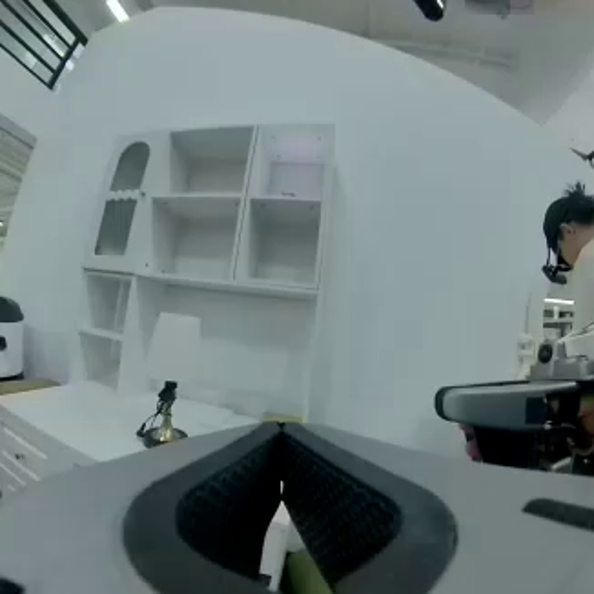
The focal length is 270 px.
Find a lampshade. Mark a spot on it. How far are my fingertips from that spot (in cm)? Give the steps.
Where the fingertips would meet: at (296, 415), depth ≈ 11.0 cm
Lampshade: at (174, 354), depth ≈ 69.2 cm
Ahead = object depth − fingertip depth = 69.2 − 11.0 = 58.2 cm
Right of the fingertips ≈ -28.3 cm
Down from the fingertips ≈ 12.0 cm
Distance = √(ahead² + right² + down²) = √(58.2² + (-28.3)² + 12.0²) = 65.8 cm
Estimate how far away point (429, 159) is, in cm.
111.9
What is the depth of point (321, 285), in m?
0.861
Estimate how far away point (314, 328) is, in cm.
85.8
